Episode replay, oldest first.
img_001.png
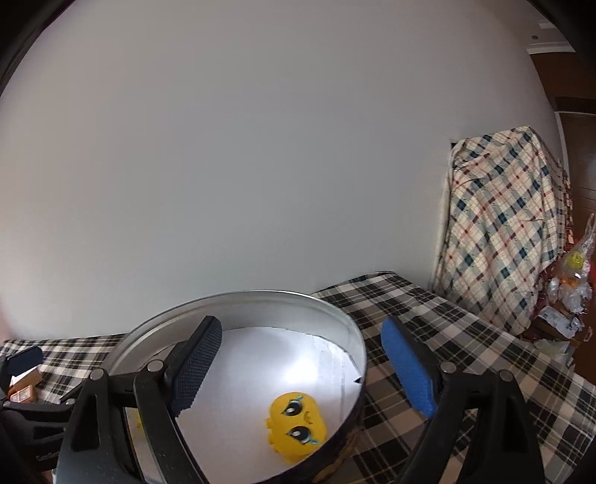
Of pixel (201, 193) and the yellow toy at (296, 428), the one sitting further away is pixel (201, 193).
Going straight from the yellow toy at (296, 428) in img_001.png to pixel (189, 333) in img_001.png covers 22.0 cm.
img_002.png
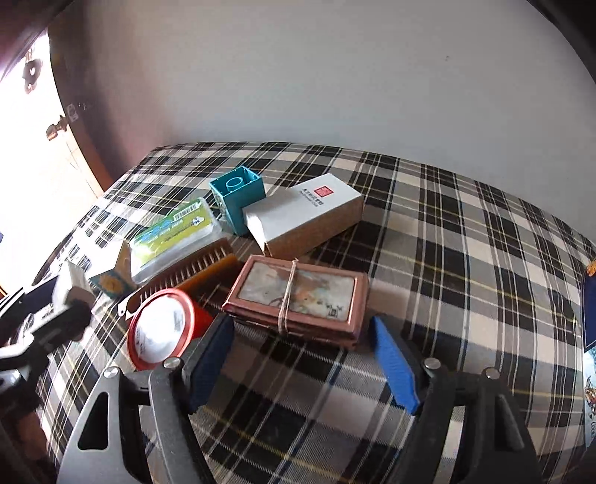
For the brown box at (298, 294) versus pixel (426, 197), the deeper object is pixel (426, 197).
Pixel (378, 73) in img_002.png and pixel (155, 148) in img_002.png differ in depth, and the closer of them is pixel (378, 73) in img_002.png.
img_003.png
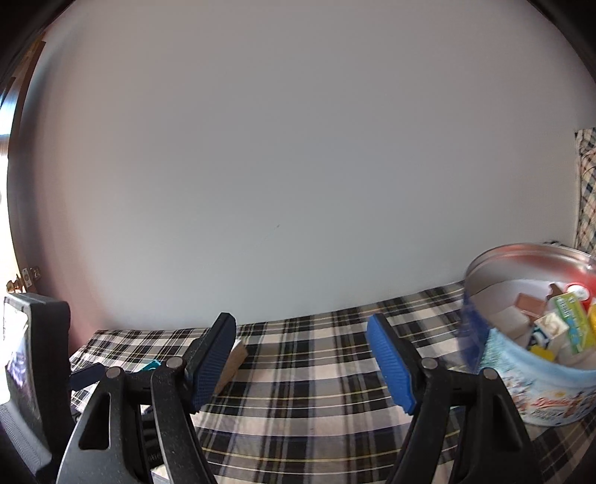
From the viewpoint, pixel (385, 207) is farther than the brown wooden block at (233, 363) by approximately 5.7 cm.
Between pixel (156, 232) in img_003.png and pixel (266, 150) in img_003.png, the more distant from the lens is pixel (156, 232) in img_003.png.
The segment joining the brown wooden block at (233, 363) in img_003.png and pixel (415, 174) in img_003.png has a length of 34.3 cm.
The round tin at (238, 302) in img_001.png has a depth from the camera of 30.2 cm.
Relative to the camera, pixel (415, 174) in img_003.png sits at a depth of 28.0 cm.
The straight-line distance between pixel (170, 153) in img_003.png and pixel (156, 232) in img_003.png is 13.4 cm.
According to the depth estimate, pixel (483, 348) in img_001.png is 19.5 cm from the camera.
